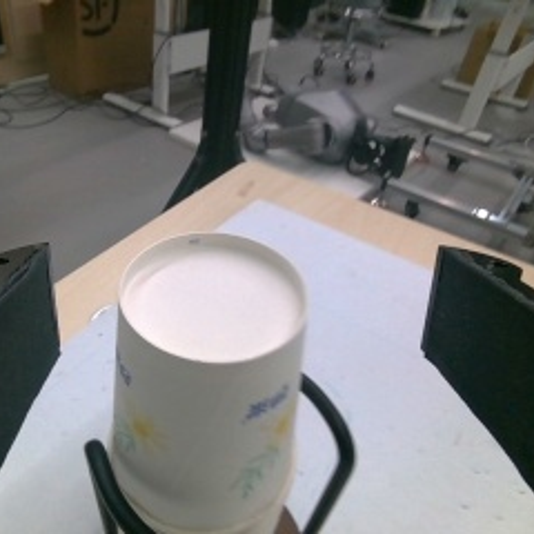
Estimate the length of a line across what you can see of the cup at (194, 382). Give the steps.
Physical size ≈ 5.3 cm
Opposite edges: (116, 377), (296, 389)
Size in the image = √((296 - 116)² + (389 - 377)²) = 180 px
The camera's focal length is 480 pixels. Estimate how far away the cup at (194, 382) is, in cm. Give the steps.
Depth = focal length · physical size / size in the image = 480 · 5.3 / 180 = 14.1 cm
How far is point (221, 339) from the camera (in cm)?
13.0
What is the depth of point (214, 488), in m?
0.148
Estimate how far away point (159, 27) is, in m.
2.020
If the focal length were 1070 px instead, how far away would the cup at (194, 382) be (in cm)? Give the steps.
Depth = focal length · physical size / size in the image = 1070 · 5.3 / 180 = 31.5 cm
